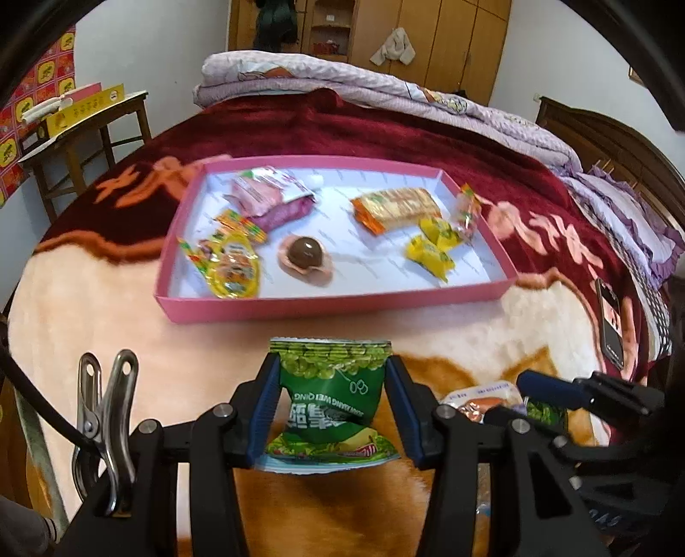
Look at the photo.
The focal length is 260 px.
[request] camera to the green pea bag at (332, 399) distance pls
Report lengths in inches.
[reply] 4 inches
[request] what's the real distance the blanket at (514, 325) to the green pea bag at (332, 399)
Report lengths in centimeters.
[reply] 19 centimeters
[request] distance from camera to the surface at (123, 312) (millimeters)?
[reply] 157 millimeters
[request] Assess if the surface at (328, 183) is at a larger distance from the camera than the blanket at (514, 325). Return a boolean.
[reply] True
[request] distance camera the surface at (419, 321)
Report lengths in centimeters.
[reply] 19 centimeters
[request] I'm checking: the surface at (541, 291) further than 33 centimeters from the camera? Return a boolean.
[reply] False
